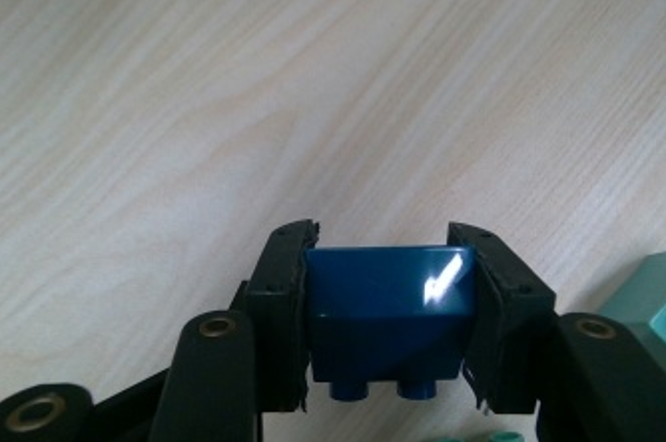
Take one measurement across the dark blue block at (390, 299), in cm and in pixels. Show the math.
True size ~ 2.8 cm
Edge pixels: (390, 247), (390, 379)
Size in the image = 379 - 247 = 132 px
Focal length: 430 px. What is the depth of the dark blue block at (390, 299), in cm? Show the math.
Depth = focal length * true size / size in the image = 430 * 2.8 / 132 = 9.1 cm
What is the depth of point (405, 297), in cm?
8.6
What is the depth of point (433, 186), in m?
0.14
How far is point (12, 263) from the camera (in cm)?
14.1
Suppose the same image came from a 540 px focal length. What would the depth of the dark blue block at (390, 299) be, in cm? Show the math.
Depth = focal length * true size / size in the image = 540 * 2.8 / 132 = 11.5 cm
